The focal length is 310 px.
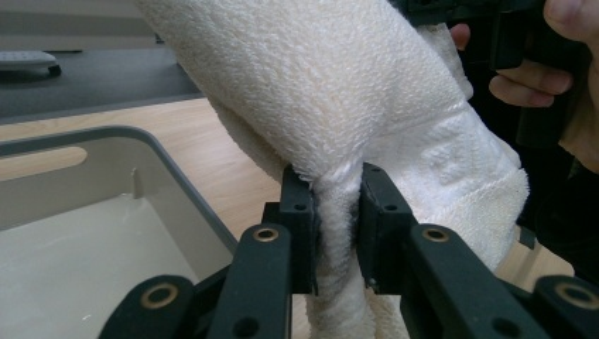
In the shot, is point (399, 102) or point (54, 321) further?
point (54, 321)

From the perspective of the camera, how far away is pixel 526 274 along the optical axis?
39.5 centimetres

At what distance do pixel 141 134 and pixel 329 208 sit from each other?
10.80 inches

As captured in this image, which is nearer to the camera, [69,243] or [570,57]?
[570,57]

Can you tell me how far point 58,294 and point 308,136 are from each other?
0.281m

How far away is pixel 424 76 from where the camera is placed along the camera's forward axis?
0.113 m

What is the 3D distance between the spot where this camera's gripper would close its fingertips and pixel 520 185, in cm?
11.2

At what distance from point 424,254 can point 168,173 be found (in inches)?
10.39

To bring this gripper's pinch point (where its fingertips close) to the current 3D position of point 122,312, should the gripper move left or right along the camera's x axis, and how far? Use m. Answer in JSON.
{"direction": "left", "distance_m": 0.041}

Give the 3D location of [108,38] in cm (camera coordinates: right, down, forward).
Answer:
(-76.6, -52.4, 122.2)

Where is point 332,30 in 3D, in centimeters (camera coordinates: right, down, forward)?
(1.0, -4.1, 9.0)

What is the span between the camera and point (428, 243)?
0.219 ft

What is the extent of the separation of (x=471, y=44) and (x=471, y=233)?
138mm

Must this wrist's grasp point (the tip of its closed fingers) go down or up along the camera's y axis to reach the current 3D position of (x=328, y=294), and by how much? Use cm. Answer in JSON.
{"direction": "down", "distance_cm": 3.1}

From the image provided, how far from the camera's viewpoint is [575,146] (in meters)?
0.207

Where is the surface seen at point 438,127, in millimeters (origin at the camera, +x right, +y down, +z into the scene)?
(59, -17, 128)

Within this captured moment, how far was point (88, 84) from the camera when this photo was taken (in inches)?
60.49

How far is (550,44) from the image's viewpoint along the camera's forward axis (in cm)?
18.1

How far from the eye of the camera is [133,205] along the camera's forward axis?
334 mm

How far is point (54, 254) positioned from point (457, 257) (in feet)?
1.094

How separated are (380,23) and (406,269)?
0.075 metres

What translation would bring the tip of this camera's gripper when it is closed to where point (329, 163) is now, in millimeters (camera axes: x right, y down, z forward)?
(-2, -8, -25)

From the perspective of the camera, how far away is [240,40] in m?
0.079

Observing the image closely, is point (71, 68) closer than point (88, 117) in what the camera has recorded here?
No

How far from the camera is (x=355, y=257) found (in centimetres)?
9.3

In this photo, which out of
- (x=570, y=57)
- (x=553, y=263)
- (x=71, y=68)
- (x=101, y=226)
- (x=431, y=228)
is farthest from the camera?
(x=71, y=68)

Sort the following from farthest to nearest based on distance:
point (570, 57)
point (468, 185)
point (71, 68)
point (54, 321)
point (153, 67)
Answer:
point (153, 67), point (71, 68), point (54, 321), point (570, 57), point (468, 185)
